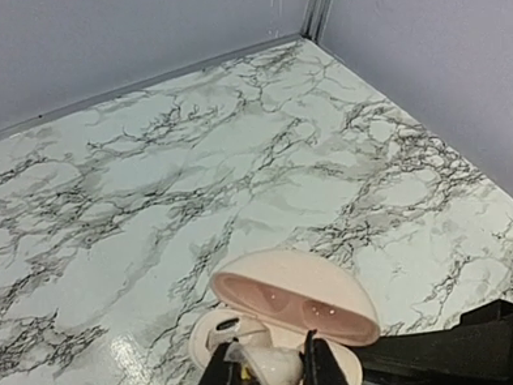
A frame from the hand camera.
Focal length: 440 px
how far do my fingers have to go to hit the lid at (x=290, y=287), each way
Report lengths in cm. Answer in JSON. Use signs: + is right and down and forward.

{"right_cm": 0.5, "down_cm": -0.3, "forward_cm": 2.1}

